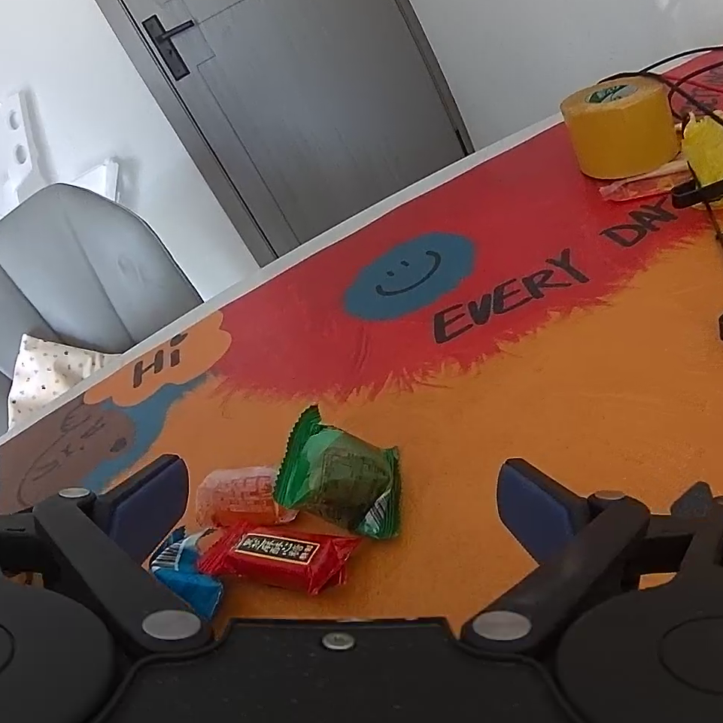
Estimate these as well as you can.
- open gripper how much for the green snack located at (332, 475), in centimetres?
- The green snack located at (332, 475): about 3.5 cm.
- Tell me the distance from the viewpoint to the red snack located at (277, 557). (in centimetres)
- The camera is 20.7 cm from the red snack located at (277, 557).
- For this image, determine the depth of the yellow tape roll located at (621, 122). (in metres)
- I'd say 0.309 m.
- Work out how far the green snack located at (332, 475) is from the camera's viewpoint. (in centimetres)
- Around 20.6 cm.
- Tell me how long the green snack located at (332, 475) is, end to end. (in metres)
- Around 0.050 m, longest side.
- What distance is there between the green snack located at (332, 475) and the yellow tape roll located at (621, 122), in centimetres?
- About 28.0 cm.
